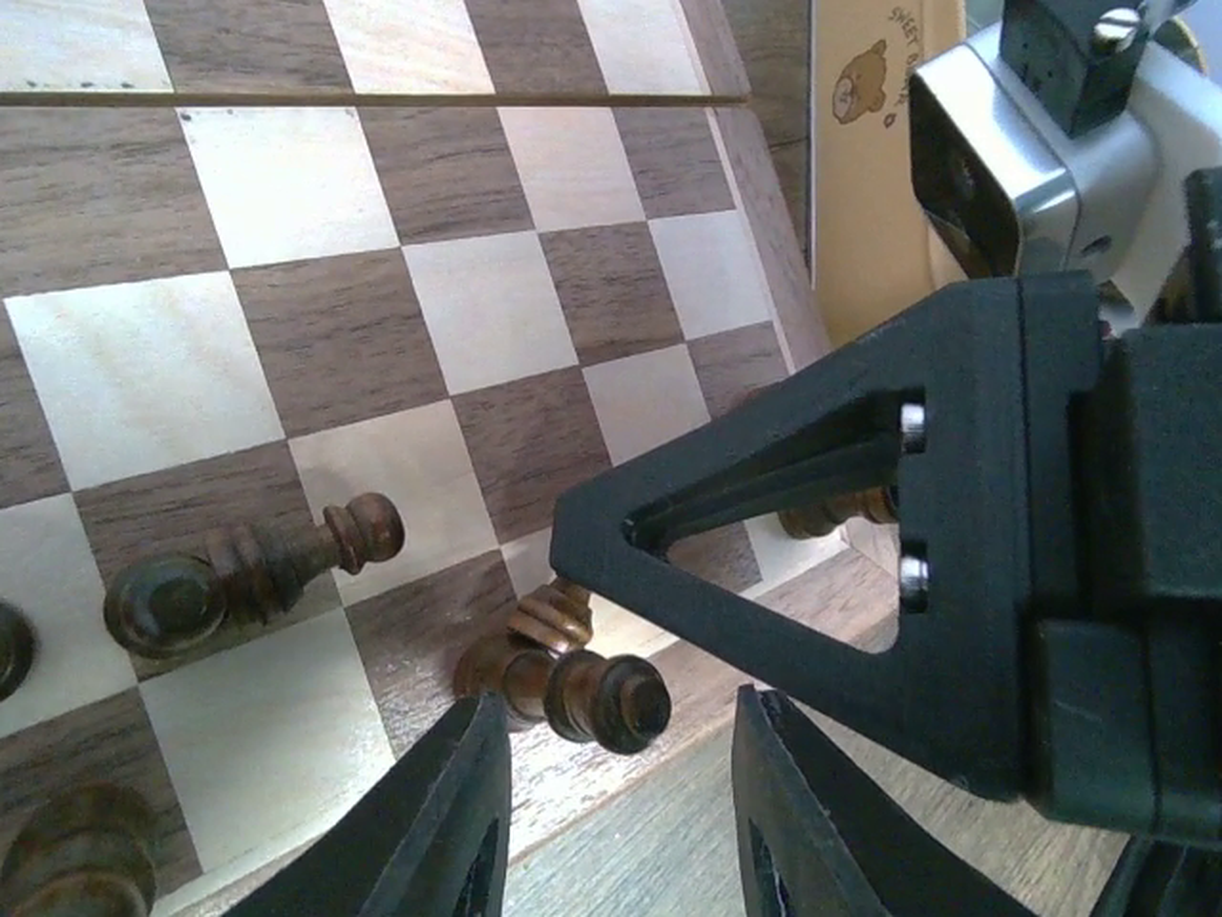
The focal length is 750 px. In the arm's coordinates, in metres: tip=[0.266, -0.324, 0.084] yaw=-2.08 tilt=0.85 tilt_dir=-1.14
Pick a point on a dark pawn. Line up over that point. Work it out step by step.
Dark pawn: at (167, 602)
Where the gripper would land: (617, 736)
Error right in the picture ~ -0.050 m
Error up in the picture ~ 0.017 m
Picture right, in the arm's axes = (cos(yaw), sin(yaw)) = (cos(-2.08), sin(-2.08)) = (-0.487, -0.873)
Picture up, in the arm's axes = (-sin(yaw), cos(yaw)) = (0.873, -0.487)
Move = error right * picture right + error up * picture up = -0.050 * (-0.487, -0.873) + 0.017 * (0.873, -0.487) = (0.039, 0.035) m
New position = tip + move = (0.266, -0.324) + (0.039, 0.035) = (0.305, -0.289) m
Length of the move = sqrt(0.039**2 + 0.035**2) = 0.052 m
Already lined up (within 0.02 m)? 0.052 >= 0.02, so no
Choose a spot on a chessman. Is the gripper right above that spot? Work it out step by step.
Chessman: at (608, 702)
Where the gripper would land: (617, 736)
Error right in the picture ~ -0.001 m
Error up in the picture ~ 0.004 m
Picture right, in the arm's axes = (cos(yaw), sin(yaw)) = (cos(-2.08), sin(-2.08)) = (-0.487, -0.873)
Picture up, in the arm's axes = (-sin(yaw), cos(yaw)) = (0.873, -0.487)
Move = error right * picture right + error up * picture up = -0.001 * (-0.487, -0.873) + 0.004 * (0.873, -0.487) = (0.004, -0.001) m
New position = tip + move = (0.266, -0.324) + (0.004, -0.001) = (0.270, -0.325) m
Length of the move = sqrt(0.004**2 + (-0.001)**2) = 0.004 m
Lined up (within 0.02 m)? 0.004 < 0.02, so yes
